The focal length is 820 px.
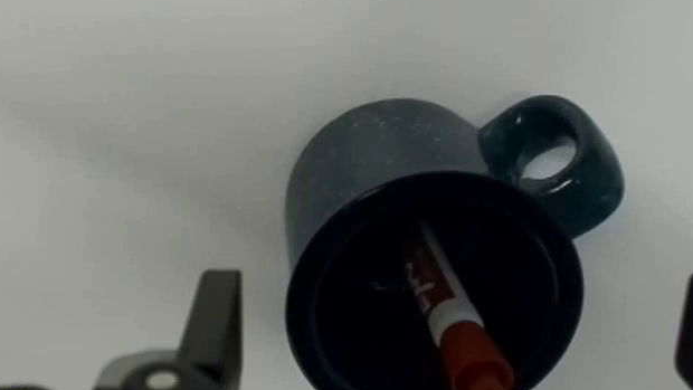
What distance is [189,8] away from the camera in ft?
1.03

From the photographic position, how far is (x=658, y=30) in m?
0.34

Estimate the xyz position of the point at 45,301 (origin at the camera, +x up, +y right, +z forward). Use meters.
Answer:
(-0.048, -0.136, 0.363)

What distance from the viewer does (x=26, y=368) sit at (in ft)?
1.24

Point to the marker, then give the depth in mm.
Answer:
[453, 315], 268 mm

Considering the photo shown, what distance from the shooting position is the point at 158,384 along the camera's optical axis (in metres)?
0.11

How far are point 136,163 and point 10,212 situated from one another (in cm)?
6.0

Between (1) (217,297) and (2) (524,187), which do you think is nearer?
(1) (217,297)

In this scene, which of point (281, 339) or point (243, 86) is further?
point (281, 339)

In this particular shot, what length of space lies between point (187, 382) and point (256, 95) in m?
0.23

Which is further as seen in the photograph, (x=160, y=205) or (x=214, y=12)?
(x=160, y=205)

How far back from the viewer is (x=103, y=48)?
1.043 ft

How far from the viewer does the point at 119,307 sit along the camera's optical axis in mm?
369

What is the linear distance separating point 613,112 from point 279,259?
6.15 inches

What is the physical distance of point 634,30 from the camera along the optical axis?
13.31 inches

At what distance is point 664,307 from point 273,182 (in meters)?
0.20

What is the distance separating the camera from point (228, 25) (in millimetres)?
319

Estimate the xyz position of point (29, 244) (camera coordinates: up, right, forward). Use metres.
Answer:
(-0.021, -0.138, 0.350)
